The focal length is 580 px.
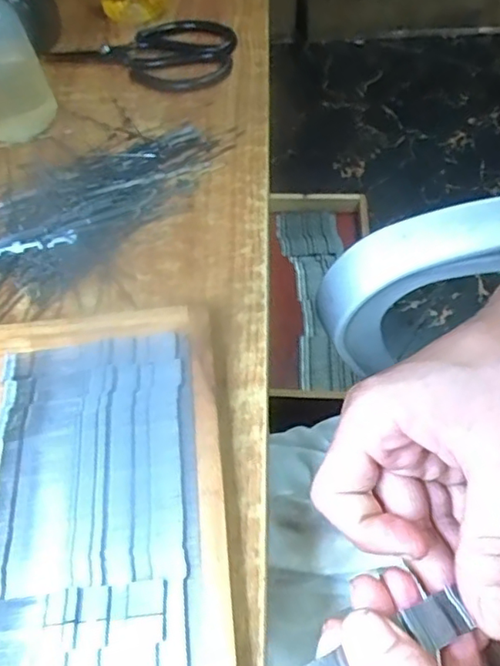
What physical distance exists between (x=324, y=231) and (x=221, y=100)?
69.0 centimetres

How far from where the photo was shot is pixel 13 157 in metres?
0.446

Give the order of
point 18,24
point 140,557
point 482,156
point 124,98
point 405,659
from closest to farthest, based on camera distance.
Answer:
point 405,659
point 140,557
point 18,24
point 124,98
point 482,156

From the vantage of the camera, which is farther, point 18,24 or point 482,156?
point 482,156

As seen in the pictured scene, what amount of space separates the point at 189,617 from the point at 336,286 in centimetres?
32.6

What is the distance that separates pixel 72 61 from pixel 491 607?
53.5 centimetres

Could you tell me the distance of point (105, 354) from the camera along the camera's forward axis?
0.334 metres

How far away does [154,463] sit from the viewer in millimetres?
298

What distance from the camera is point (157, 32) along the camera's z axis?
0.534 meters

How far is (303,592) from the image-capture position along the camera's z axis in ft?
1.465

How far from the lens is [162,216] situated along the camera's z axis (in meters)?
0.406

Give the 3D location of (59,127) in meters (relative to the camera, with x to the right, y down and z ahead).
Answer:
(-0.155, -0.168, 0.457)

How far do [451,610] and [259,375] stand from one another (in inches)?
5.86

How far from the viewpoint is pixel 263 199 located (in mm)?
412

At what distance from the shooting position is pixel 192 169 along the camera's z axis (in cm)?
43.0

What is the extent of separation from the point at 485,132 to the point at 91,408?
1.566 metres

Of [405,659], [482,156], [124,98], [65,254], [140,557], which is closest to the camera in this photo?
[405,659]

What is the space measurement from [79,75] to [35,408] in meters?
0.333

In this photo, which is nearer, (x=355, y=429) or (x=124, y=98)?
(x=355, y=429)

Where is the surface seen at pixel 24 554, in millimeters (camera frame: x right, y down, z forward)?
(-107, 105, 276)

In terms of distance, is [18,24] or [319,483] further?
[18,24]

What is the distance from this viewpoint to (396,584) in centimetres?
23.3

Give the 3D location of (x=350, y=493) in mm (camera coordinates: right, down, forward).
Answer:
(41, 66, 246)
